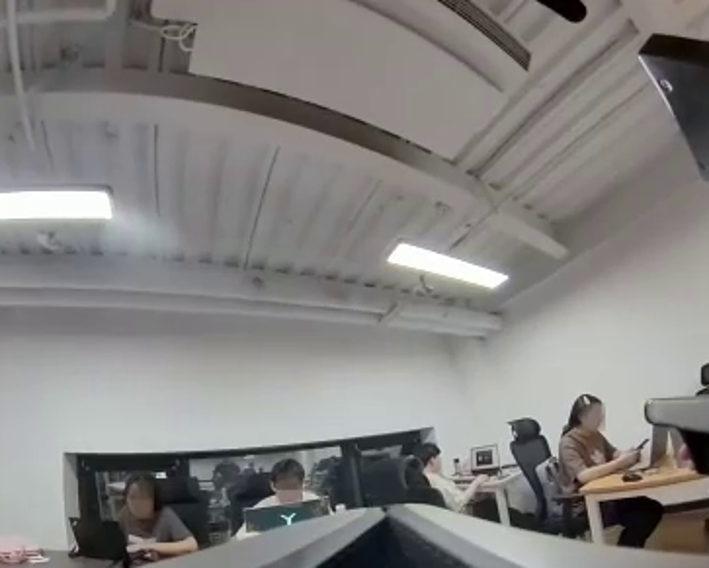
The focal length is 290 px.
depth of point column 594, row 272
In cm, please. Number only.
242.7
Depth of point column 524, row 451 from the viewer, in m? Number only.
1.506
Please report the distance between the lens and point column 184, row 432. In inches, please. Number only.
75.9
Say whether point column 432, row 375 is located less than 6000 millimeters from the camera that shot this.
yes
